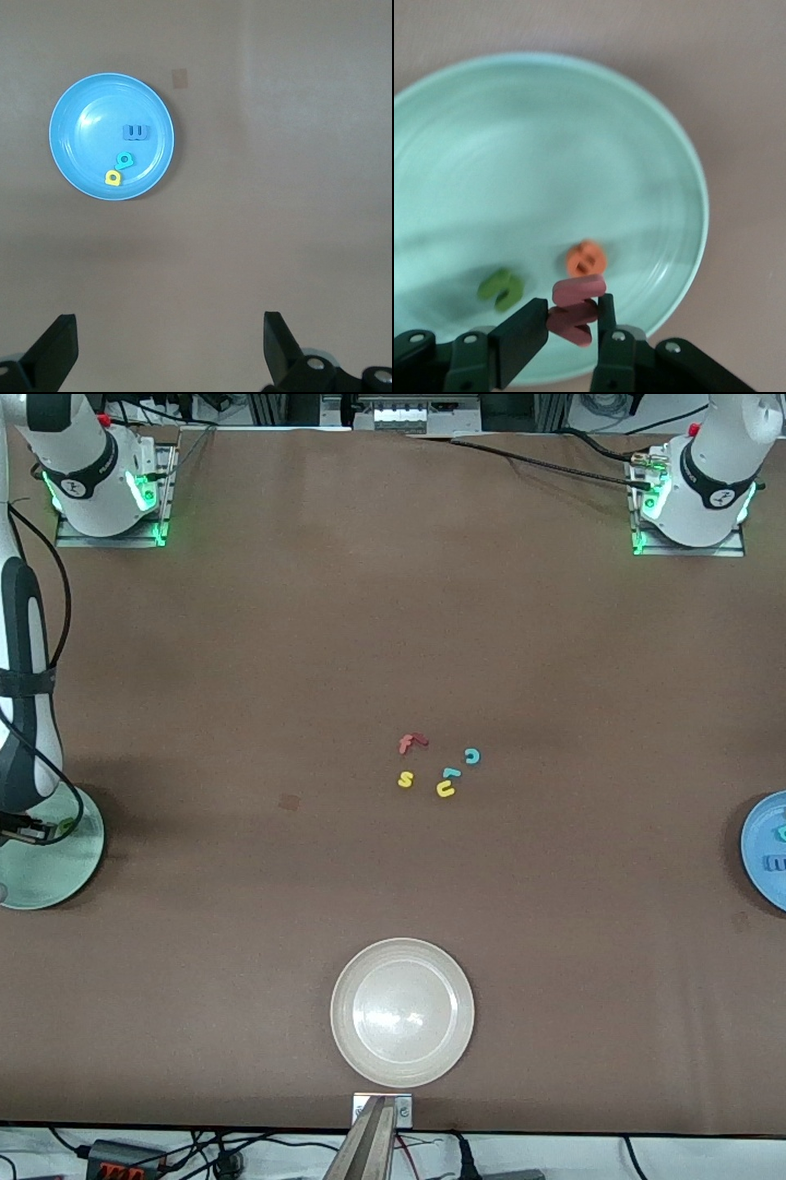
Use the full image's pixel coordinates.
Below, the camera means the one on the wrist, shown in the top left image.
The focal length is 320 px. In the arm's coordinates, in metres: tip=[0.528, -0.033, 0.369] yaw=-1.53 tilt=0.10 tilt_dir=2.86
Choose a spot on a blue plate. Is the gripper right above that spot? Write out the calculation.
Blue plate: at (87, 155)
Where the gripper would land: (192, 195)
Offset right in the image ≈ -0.171 m
Offset up in the image ≈ 0.070 m
Image right, in the arm's axes = (cos(yaw), sin(yaw)) = (cos(-1.53), sin(-1.53)) = (0.041, -0.999)
Image up, in the arm's axes = (-sin(yaw), cos(yaw)) = (0.999, 0.041)
Move = offset right × image right + offset up × image up = -0.171 × (0.041, -0.999) + 0.070 × (0.999, 0.041) = (0.063, 0.174) m
Target = tip + move = (0.528, -0.033) + (0.063, 0.174) = (0.591, 0.141) m
Distance to move = √(0.063² + 0.174²) = 0.185 m
Lined up (within 0.02 m)? 0.185 ≥ 0.02, so no
